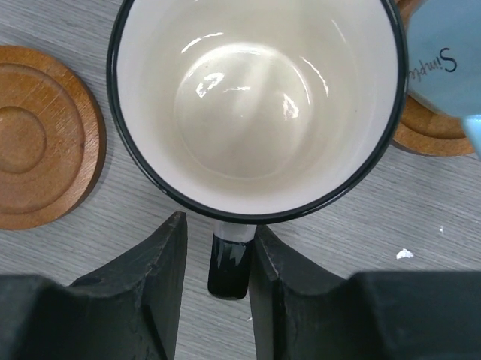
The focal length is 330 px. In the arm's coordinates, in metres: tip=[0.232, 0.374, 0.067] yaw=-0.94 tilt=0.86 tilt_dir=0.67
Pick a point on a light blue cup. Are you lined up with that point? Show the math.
Light blue cup: at (474, 37)
Spot straight below the gripper: (214, 223)
Gap right in the picture ~ 0.094 m
Gap up in the picture ~ 0.071 m
Picture right, in the arm's axes = (cos(yaw), sin(yaw)) = (cos(-0.94), sin(-0.94)) = (0.590, -0.808)
Picture up, in the arm's axes = (-sin(yaw), cos(yaw)) = (0.808, 0.590)
Move = gap right * picture right + gap up * picture up = 0.094 * (0.590, -0.808) + 0.071 * (0.808, 0.590) = (0.113, -0.034) m
Goal = tip + move = (0.232, 0.374) + (0.113, -0.034) = (0.345, 0.340) m
Distance to move = sqrt(0.113**2 + (-0.034)**2) = 0.118 m
Lined up (within 0.02 m)? 0.118 >= 0.02, so no
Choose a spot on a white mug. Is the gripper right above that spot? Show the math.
White mug: at (257, 84)
Spot straight below the gripper: (214, 223)
Gap right in the picture ~ 0.017 m
Gap up in the picture ~ 0.053 m
Picture right, in the arm's axes = (cos(yaw), sin(yaw)) = (cos(-0.94), sin(-0.94)) = (0.590, -0.808)
Picture up, in the arm's axes = (-sin(yaw), cos(yaw)) = (0.808, 0.590)
Move = gap right * picture right + gap up * picture up = 0.017 * (0.590, -0.808) + 0.053 * (0.808, 0.590) = (0.053, 0.018) m
Goal = tip + move = (0.232, 0.374) + (0.053, 0.018) = (0.285, 0.392) m
Distance to move = sqrt(0.053**2 + 0.018**2) = 0.056 m
Lined up (within 0.02 m)? 0.056 >= 0.02, so no
